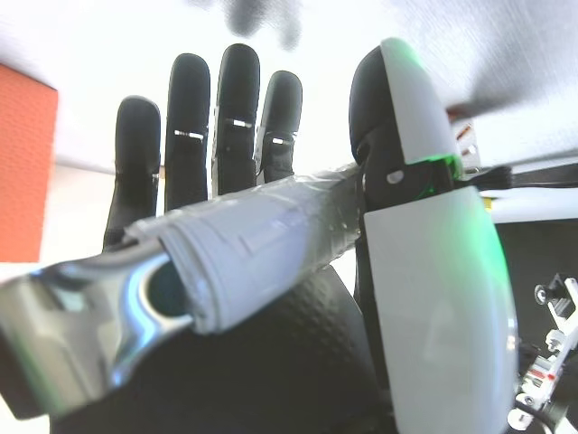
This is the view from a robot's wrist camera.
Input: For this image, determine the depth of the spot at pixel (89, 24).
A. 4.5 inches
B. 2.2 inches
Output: A
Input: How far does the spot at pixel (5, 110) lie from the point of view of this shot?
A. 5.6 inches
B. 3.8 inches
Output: A
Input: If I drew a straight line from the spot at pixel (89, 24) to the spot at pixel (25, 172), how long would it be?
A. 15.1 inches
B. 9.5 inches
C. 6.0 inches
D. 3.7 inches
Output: D
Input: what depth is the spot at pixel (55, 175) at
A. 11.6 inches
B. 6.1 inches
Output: A
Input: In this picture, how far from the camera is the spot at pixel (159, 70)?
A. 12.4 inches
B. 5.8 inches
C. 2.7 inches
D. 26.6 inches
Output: B
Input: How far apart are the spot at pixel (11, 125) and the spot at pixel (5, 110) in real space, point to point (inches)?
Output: 0.3 inches.
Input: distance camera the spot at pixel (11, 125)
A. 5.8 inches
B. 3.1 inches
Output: A
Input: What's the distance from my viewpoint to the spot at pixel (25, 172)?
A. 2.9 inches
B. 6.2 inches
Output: B
